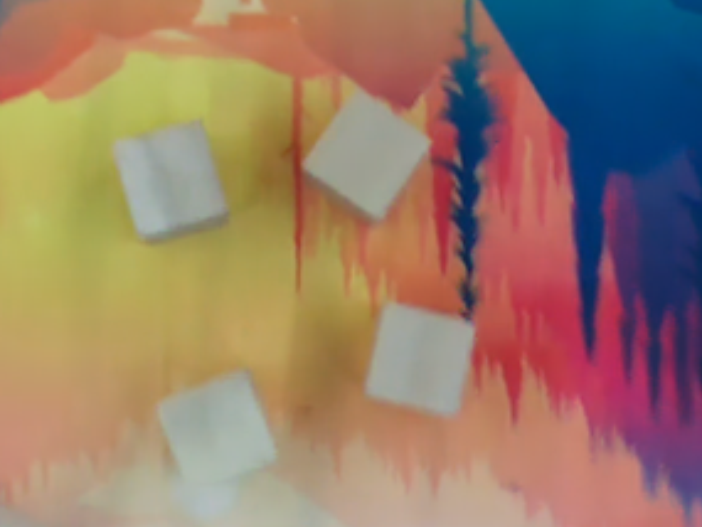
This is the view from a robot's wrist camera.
Operator: How far should the jaws open to grab the block at (x=422, y=350) in centimetres? Leave out the unit.
Robot: 3.1
